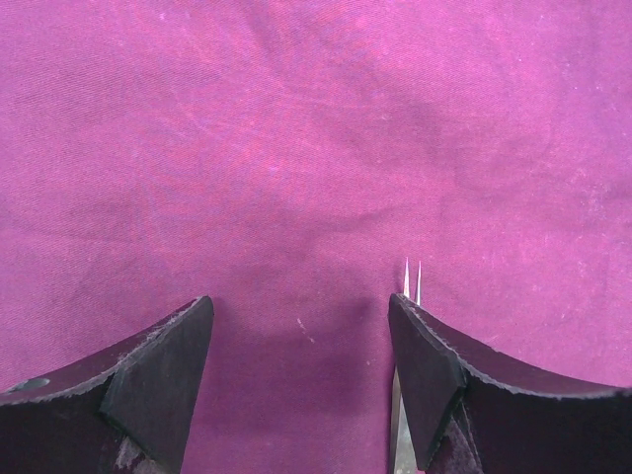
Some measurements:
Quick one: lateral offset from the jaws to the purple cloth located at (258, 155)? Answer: 0.7 inches left or so.
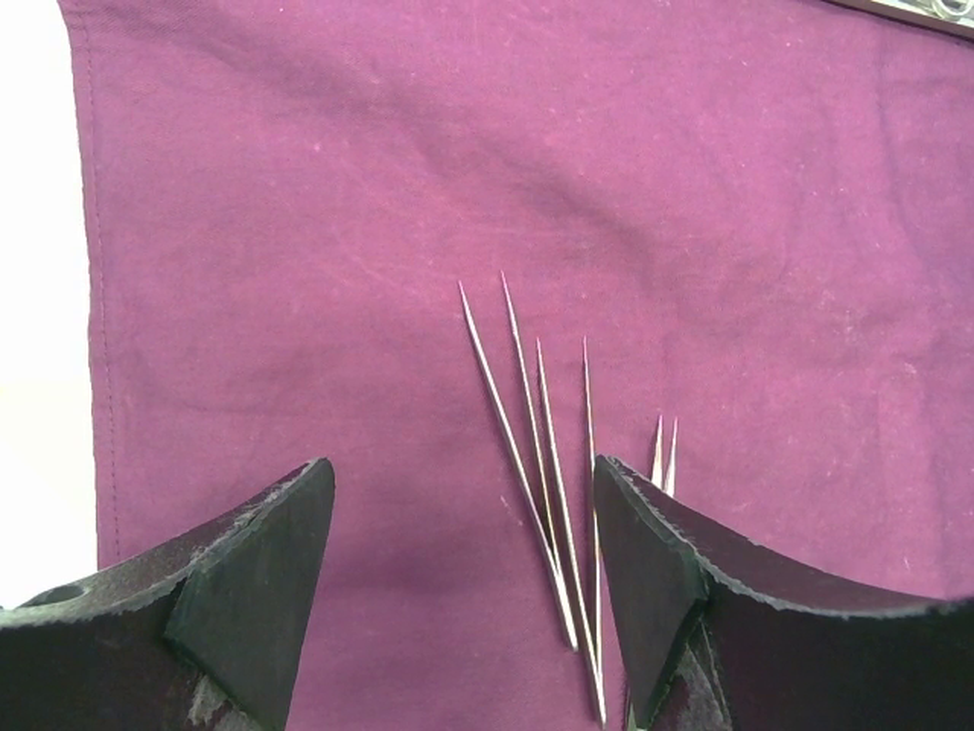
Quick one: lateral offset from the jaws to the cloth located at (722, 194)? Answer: 3.8 inches right or so.
